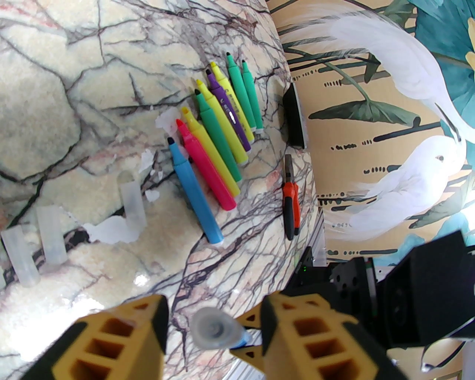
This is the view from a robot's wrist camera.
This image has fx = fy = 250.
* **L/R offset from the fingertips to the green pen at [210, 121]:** 0.008 m to the right.
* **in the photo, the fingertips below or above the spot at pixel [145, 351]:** Above.
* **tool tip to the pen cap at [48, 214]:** 0.111 m.
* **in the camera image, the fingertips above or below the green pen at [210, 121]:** Below.
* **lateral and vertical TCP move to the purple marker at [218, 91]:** 0.019 m to the right; 0.050 m up.
